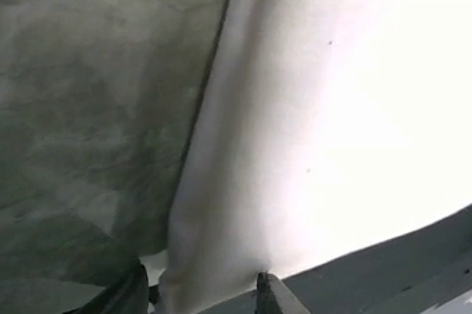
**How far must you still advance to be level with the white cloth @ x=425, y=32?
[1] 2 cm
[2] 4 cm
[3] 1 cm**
2

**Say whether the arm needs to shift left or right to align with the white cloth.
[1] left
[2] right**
2

